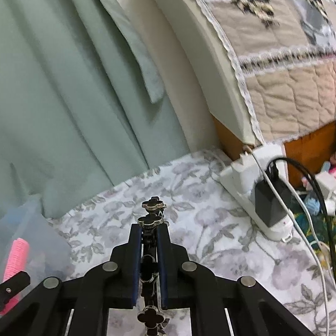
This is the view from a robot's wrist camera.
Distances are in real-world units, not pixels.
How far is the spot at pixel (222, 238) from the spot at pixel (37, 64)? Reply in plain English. Measured point to point, the spot at pixel (222, 238) and the spot at pixel (37, 64) are 57.3 centimeters apart.
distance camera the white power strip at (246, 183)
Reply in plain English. In camera coordinates, the white power strip at (246, 183) has a depth of 30.7 centimeters.
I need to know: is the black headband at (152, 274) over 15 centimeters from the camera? Nope.
